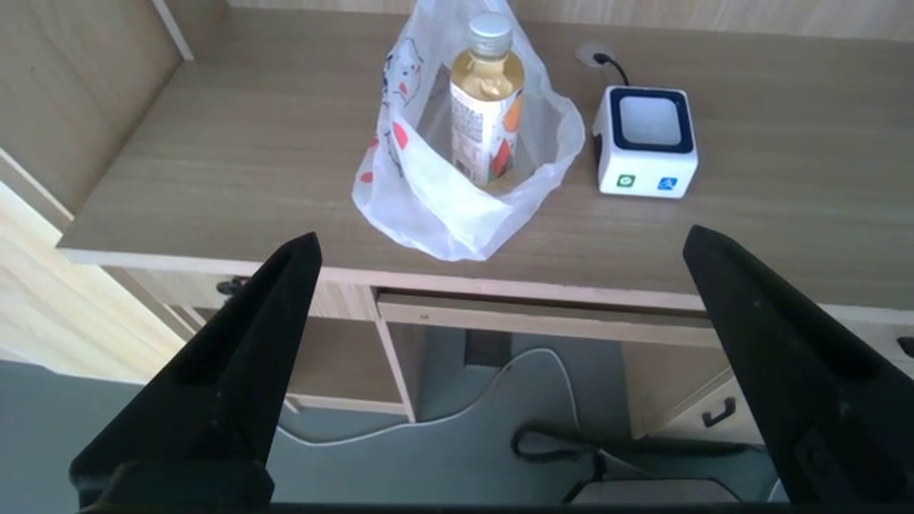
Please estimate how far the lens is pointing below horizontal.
approx. 56°
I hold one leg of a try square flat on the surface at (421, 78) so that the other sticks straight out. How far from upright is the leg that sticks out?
approx. 80°
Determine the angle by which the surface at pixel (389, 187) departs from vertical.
approx. 71°
